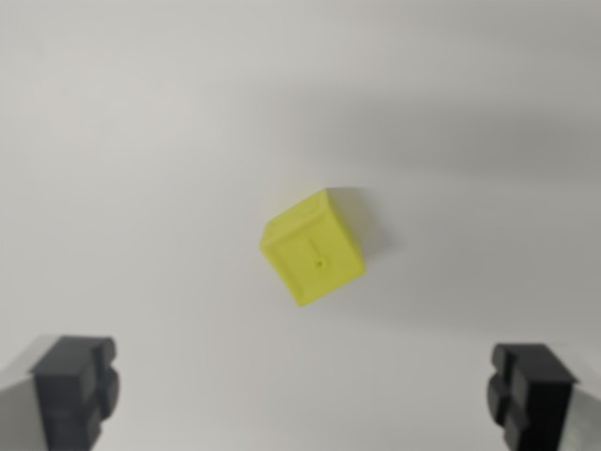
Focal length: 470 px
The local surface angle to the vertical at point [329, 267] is 84 degrees.
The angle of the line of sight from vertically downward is 16 degrees.
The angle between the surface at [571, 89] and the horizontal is 0 degrees.
